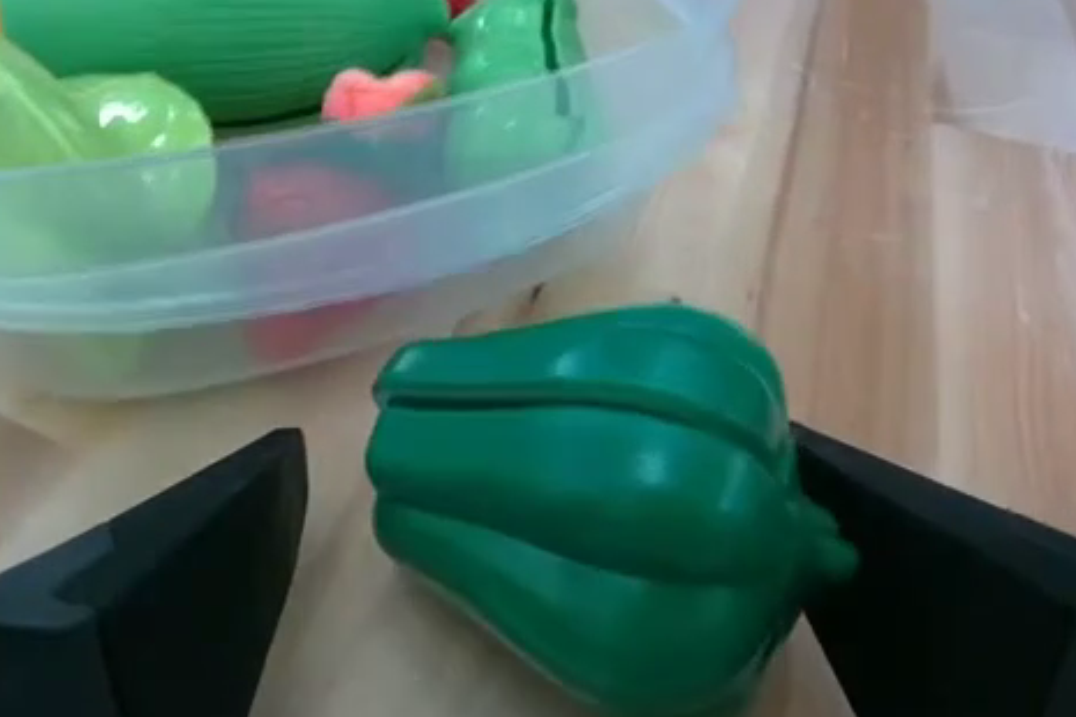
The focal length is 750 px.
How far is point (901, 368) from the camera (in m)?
0.141
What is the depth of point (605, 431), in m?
0.081
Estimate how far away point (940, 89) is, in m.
0.218
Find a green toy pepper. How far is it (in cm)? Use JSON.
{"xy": [579, 507], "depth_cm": 7.9}
